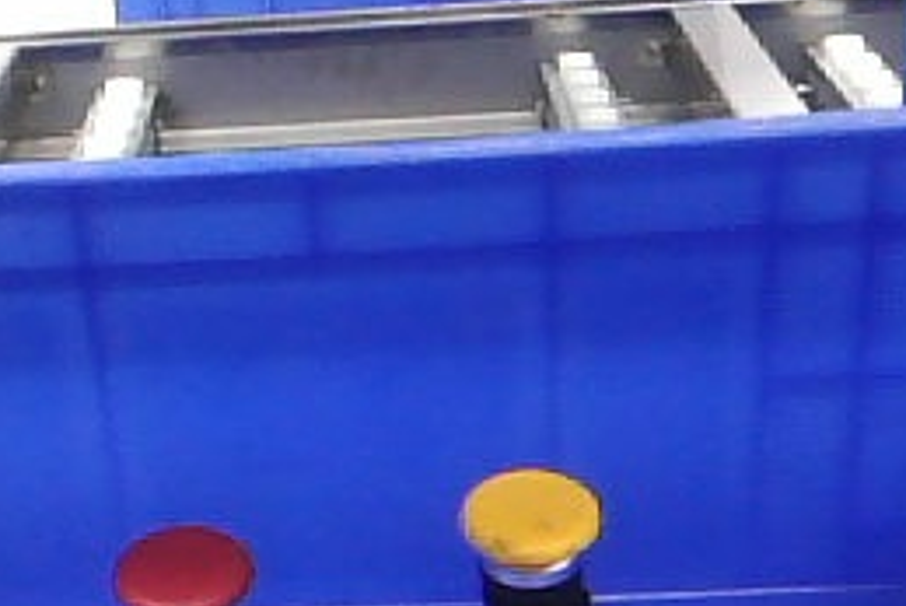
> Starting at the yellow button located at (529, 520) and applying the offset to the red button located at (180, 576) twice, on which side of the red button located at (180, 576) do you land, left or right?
left
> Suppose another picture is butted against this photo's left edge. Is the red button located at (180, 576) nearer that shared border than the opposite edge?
yes
